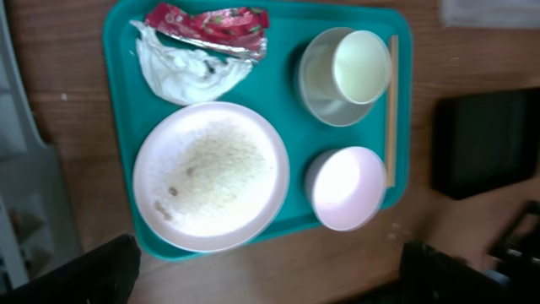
Teleop here, how wide is the white cup so I can set the jaws? Roughly is fine.
4 inches
How much distance separates the camera from the white cup? Roughly is fine.
12 inches
